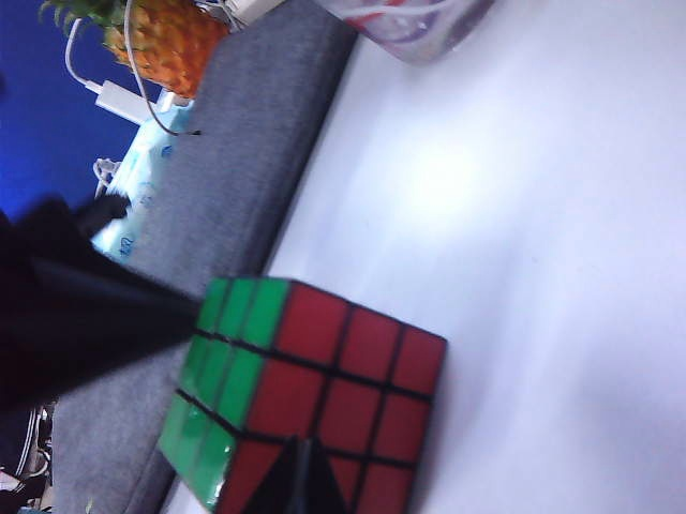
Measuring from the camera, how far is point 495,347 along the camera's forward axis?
13.8 centimetres

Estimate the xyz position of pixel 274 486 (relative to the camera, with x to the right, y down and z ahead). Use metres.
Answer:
(-0.012, 0.038, 0.080)

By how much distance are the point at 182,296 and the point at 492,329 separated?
107 mm

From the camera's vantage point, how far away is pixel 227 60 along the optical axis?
437 millimetres

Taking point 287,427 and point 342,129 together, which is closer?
point 287,427

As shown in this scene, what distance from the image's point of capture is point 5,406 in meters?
0.170

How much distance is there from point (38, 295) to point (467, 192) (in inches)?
5.97

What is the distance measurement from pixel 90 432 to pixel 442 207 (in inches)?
13.13

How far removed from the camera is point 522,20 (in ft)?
0.574

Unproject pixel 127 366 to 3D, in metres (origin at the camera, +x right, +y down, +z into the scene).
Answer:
(-0.081, 0.040, 0.178)

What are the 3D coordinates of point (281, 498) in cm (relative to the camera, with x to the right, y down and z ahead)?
(-1.1, 3.8, 7.7)

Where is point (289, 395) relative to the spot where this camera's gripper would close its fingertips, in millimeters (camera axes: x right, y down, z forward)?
(-5, -3, 23)

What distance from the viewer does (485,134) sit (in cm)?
17.1

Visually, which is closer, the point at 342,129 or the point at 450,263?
the point at 450,263

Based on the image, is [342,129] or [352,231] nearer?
[352,231]

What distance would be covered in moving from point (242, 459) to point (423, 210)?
10.9cm

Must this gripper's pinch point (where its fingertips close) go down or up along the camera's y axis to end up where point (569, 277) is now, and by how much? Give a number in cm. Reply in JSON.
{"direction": "up", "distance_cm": 3.1}

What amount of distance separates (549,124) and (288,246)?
0.508 ft

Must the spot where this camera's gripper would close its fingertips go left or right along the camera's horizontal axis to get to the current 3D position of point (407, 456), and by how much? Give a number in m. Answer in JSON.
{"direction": "right", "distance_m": 0.025}

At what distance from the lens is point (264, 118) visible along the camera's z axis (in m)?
0.305

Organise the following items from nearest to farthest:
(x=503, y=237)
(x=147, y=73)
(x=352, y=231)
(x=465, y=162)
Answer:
(x=503, y=237) < (x=465, y=162) < (x=352, y=231) < (x=147, y=73)

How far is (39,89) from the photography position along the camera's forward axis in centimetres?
63.9

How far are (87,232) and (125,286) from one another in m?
0.076

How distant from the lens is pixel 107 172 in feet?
2.017

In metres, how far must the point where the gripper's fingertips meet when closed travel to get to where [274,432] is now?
0.023

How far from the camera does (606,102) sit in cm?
13.6

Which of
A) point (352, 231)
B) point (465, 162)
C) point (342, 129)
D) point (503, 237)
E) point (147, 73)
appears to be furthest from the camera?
point (147, 73)
